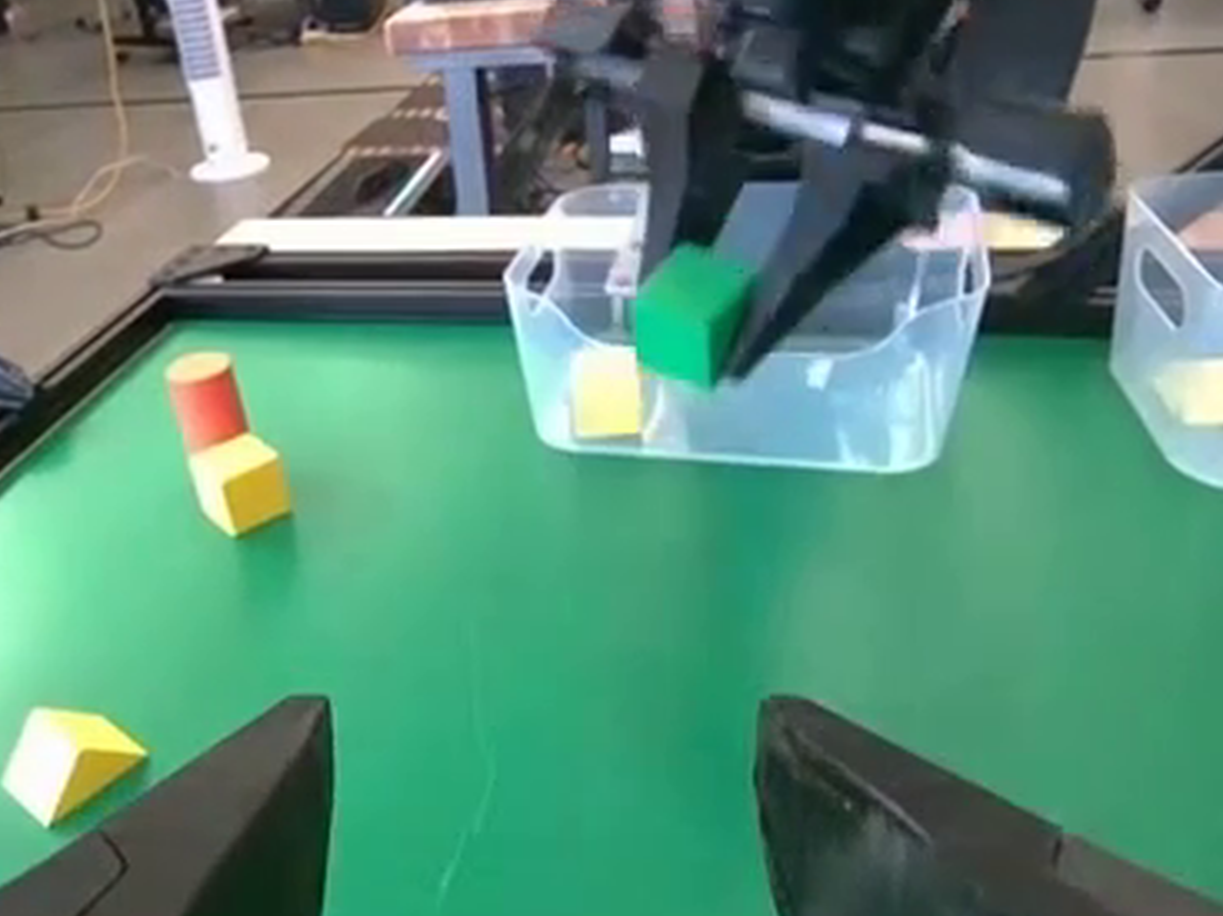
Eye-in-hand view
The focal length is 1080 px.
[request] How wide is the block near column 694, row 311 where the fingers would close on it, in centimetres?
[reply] 3.2 centimetres
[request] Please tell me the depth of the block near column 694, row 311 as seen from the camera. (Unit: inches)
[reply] 12.9 inches
